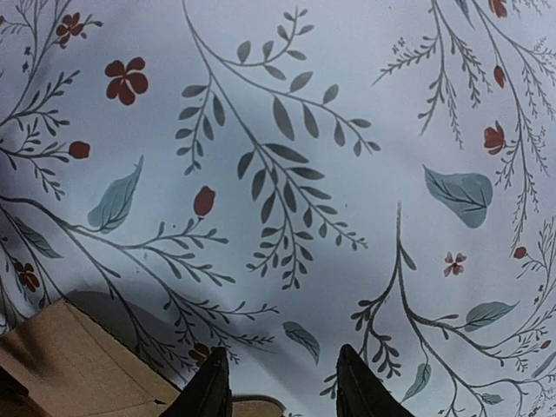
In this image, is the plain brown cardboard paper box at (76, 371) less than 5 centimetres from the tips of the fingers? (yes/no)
No.
